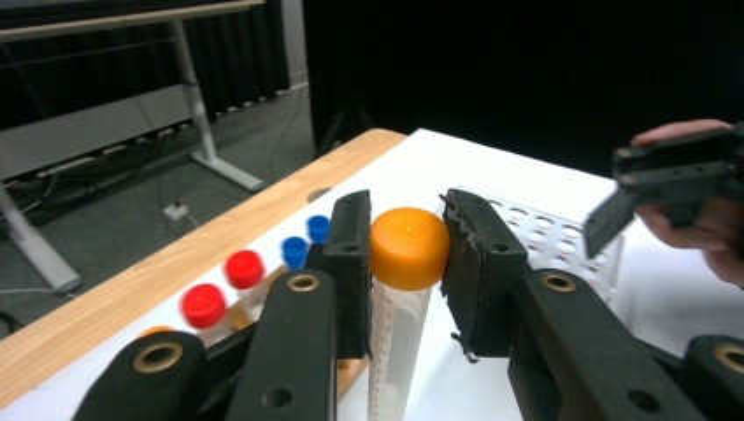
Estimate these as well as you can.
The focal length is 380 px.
If a strip of tape covers one side edge of the picture far enough to hide the orange-capped tube at pixel (400,249) but not the red cap at pixel (244,265), which edge is it on: left or right? Answer: Right.
If the two objects switched spots, which would shift right in the camera's view, the red cap at pixel (244,265) or the orange-capped tube at pixel (400,249)? Answer: The red cap.
If a depth map placed the red cap at pixel (244,265) at the distance where the orange-capped tube at pixel (400,249) really is, would the mapped distance for the red cap at pixel (244,265) be too high or too low? Answer: Too low.
